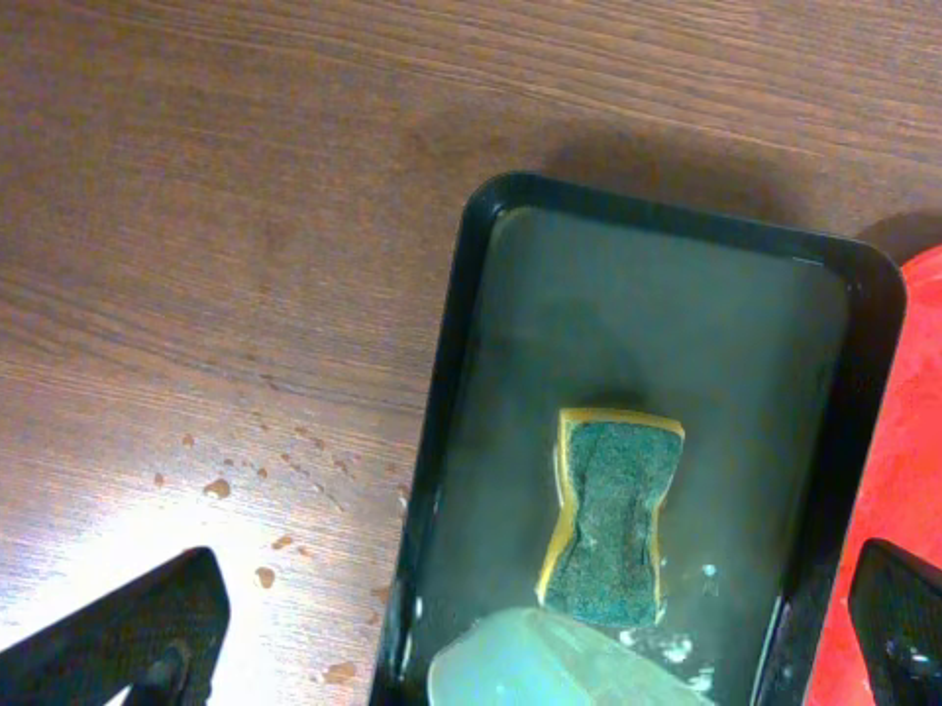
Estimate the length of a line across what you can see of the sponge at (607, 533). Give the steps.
Physical size ~ 9.8 cm
Edges: (596, 624), (623, 410)
Size in pixels = sqrt((623 - 596)**2 + (624 - 410)**2) = 216 px
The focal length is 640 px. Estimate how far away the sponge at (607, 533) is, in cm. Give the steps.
Depth = focal length * physical size / size in pixels = 640 * 9.8 / 216 = 29.0 cm
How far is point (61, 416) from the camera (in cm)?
32.5
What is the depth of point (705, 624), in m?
0.312
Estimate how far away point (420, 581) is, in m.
0.315
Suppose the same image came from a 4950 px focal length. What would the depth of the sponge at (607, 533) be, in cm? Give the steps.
Depth = focal length * physical size / size in pixels = 4950 * 9.8 / 216 = 224.6 cm
